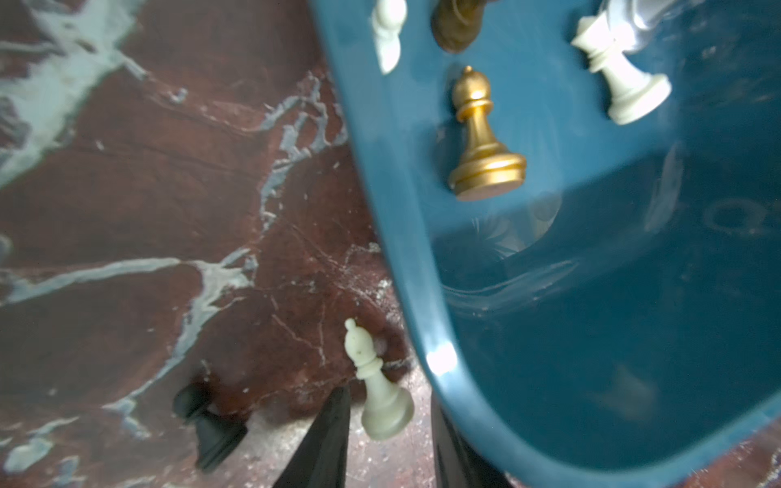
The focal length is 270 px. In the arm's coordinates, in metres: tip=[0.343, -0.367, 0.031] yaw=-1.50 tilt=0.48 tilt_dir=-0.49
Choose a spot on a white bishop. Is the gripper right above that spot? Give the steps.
White bishop: pixel (380, 381)
Spot straight below the gripper: (390, 396)
Offset right in the image ≈ -0.003 m
Offset up in the image ≈ 0.004 m
Image right, in the arm's axes = (cos(yaw), sin(yaw)) = (cos(-1.50), sin(-1.50)) = (0.071, -0.997)
Image up, in the arm's axes = (-sin(yaw), cos(yaw)) = (0.997, 0.071)
Move = offset right × image right + offset up × image up = -0.003 × (0.071, -0.997) + 0.004 × (0.997, 0.071) = (0.004, 0.003) m
Goal = tip + move = (0.343, -0.367) + (0.004, 0.003) = (0.347, -0.364) m
Length of the move = √(0.004² + 0.003²) = 0.005 m
Lined up (within 0.02 m)? 0.005 < 0.02, so yes
